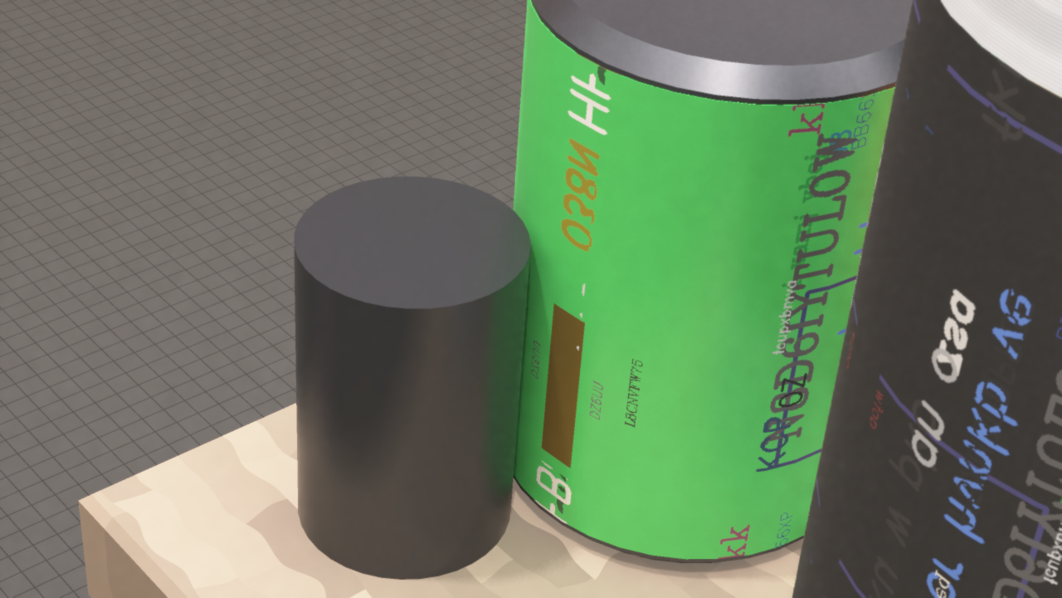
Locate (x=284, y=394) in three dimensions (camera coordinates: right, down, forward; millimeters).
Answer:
(-229, 89, 1705)

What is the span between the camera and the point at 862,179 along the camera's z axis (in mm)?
310

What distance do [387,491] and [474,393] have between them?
2.6 centimetres

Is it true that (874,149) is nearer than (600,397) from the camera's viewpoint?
Yes

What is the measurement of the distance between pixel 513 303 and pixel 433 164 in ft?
5.695

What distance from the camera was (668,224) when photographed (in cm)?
31.0

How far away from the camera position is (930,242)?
0.223m

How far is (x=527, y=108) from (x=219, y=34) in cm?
200.1

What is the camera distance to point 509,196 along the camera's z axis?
200.8 cm

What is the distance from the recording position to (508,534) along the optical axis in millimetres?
362

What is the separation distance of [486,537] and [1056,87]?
18.3cm

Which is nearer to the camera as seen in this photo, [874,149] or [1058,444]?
[1058,444]

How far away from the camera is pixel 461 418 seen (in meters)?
0.331

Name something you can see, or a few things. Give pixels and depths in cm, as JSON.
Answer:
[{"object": "can", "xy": [692, 258], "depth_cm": 31.3}]

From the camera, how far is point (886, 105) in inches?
11.94

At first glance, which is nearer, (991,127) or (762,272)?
(991,127)

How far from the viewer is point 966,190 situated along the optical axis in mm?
214

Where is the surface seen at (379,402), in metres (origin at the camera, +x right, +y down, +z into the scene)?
(-0.027, 0.018, 0.325)
